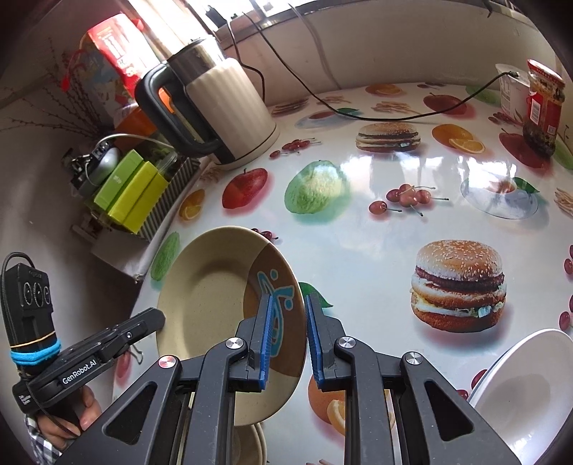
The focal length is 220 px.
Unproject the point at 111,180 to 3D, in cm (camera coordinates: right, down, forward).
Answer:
(-37.8, -13.7, 35.2)

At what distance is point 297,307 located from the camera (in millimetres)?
114

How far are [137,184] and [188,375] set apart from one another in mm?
463

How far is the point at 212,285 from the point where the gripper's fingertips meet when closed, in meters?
0.07

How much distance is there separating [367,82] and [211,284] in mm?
489

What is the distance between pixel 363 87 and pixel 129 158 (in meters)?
0.53

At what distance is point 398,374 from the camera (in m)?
0.06

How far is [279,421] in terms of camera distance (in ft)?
0.47

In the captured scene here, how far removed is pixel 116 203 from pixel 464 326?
0.57 meters

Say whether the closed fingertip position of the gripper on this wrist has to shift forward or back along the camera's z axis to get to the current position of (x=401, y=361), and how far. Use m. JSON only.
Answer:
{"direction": "back", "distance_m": 0.064}

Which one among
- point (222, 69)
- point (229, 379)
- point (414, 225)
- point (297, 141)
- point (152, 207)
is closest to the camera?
point (229, 379)

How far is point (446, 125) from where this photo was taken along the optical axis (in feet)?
0.73

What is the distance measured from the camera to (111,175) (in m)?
0.36

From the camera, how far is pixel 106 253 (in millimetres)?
549

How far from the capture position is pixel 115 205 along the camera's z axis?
14.18 inches

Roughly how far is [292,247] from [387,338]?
13.2cm

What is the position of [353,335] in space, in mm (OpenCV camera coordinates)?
(55, 75, 162)

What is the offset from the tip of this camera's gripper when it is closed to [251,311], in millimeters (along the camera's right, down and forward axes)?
(-24, 8, 8)

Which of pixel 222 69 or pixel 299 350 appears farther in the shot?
pixel 222 69

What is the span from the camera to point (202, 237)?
17.0cm

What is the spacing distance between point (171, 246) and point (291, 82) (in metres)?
0.44

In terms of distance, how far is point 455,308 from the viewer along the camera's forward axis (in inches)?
5.19

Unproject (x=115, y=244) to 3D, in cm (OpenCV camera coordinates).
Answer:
(-52.8, 0.6, 53.0)

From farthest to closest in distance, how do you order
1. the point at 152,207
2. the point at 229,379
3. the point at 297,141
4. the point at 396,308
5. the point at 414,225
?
the point at 152,207 → the point at 297,141 → the point at 414,225 → the point at 396,308 → the point at 229,379

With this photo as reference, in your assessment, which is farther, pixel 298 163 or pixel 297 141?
pixel 297 141

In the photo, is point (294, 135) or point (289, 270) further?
point (294, 135)

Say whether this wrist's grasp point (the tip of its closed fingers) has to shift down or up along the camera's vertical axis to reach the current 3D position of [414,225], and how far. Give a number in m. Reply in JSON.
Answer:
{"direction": "up", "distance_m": 0.053}
